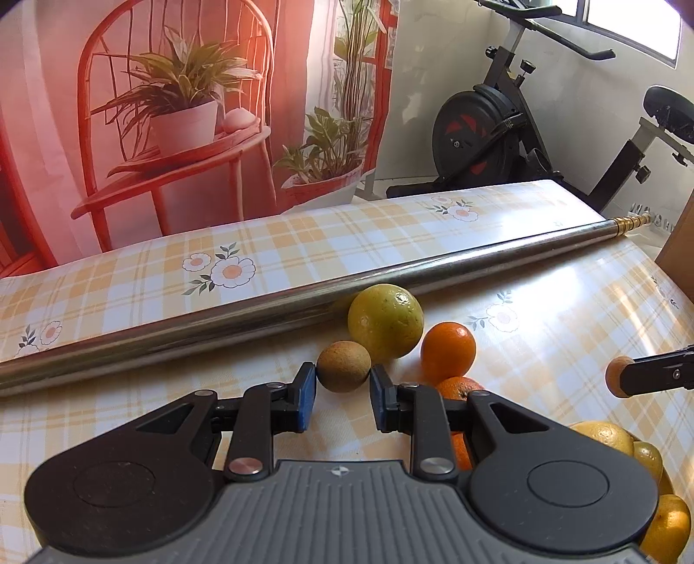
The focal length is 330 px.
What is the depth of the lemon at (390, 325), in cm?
19.7
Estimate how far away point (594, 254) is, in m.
0.326
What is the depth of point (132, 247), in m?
0.288
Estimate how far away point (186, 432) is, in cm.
7.1
